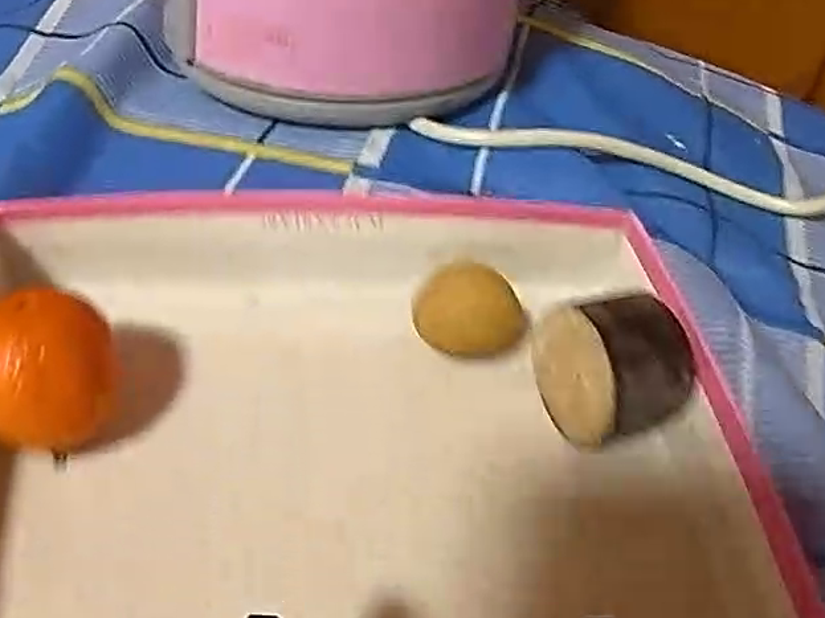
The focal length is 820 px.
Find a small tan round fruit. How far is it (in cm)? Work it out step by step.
Pixel: (468, 309)
Edge pixels: (429, 274), (508, 353)
Apparent span = √((508 − 429)² + (353 − 274)²) = 112 px
Real span ≈ 2.9 cm
Distance = focal length × real span / apparent span = 820 × 2.9 / 112 = 21.2 cm
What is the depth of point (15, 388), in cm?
15.9
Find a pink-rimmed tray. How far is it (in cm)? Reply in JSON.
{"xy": [298, 222], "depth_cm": 21.4}
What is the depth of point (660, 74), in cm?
35.7
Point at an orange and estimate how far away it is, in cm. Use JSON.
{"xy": [37, 369], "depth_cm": 16.0}
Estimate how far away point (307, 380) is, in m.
0.21
